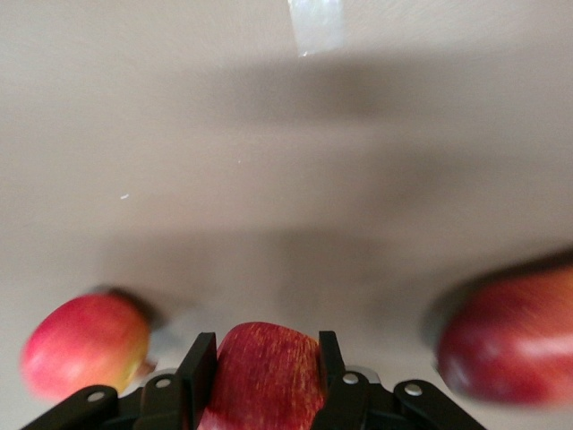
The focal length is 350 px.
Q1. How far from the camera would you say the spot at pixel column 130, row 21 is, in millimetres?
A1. Around 179 millimetres

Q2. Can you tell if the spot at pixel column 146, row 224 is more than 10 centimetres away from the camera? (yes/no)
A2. Yes

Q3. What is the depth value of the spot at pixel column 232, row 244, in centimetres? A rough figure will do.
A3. Around 23 centimetres

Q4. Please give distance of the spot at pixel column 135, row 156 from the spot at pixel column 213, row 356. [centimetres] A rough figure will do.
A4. Around 13 centimetres

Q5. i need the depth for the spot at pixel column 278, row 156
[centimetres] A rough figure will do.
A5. Around 20 centimetres

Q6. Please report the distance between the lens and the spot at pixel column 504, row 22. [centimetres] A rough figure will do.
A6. Around 15 centimetres

